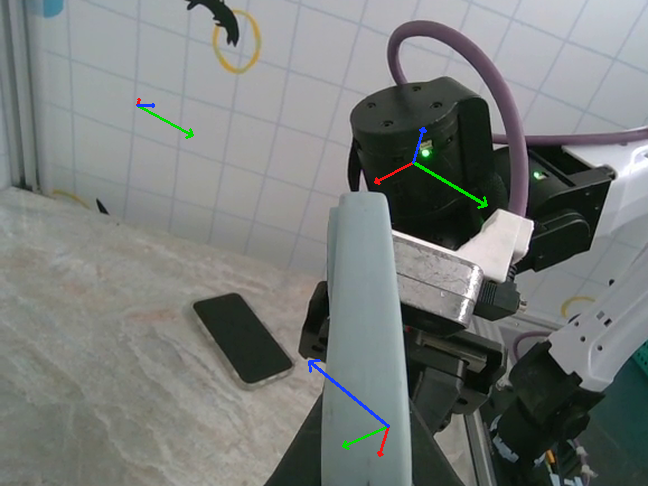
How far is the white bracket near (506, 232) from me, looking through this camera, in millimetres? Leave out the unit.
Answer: 170
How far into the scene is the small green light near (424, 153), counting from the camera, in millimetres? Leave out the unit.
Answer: 219
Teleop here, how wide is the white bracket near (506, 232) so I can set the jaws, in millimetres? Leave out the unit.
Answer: 20
